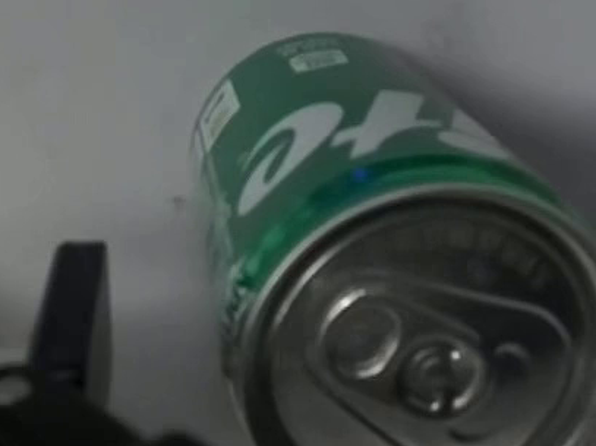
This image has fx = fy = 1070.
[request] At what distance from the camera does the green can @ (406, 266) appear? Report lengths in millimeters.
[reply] 151 millimeters
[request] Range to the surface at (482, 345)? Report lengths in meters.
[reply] 0.156 meters
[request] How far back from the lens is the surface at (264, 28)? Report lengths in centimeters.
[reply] 23.3 centimeters
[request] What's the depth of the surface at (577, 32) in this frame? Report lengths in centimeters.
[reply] 24.2 centimeters
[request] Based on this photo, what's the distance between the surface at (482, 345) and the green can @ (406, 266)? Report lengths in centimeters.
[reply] 1.7 centimeters
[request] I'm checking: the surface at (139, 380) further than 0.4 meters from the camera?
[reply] no
